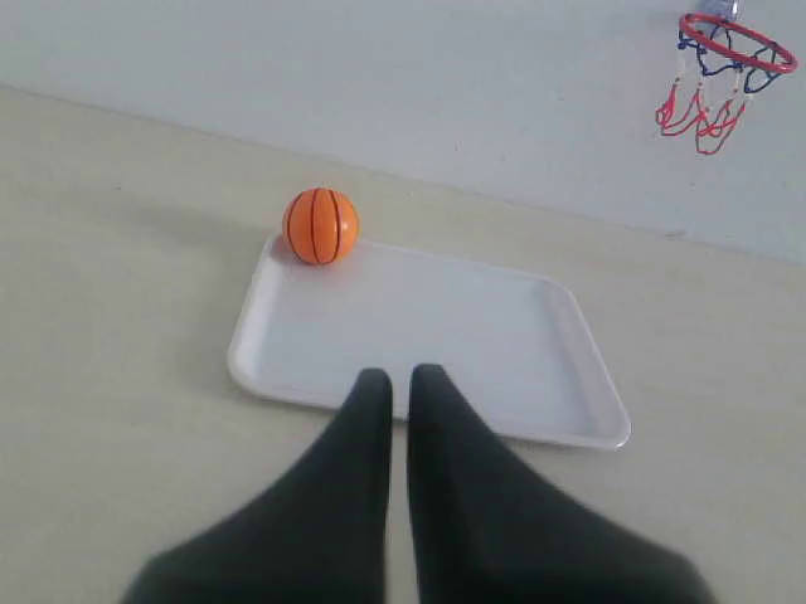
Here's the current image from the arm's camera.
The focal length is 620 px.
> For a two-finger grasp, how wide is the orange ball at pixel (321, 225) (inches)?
Close to 2.3 inches.
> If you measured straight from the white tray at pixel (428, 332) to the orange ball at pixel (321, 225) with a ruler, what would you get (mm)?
115 millimetres or so.
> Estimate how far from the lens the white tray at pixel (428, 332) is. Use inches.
Approximately 17.9 inches.
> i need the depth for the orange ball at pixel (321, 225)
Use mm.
Looks like 471 millimetres.
